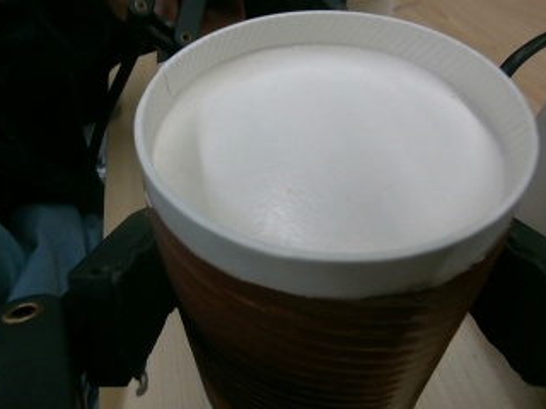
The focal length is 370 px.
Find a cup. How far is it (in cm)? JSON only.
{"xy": [336, 138], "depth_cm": 7.5}
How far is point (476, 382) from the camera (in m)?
0.200
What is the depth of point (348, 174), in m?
0.070
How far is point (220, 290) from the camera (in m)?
0.058
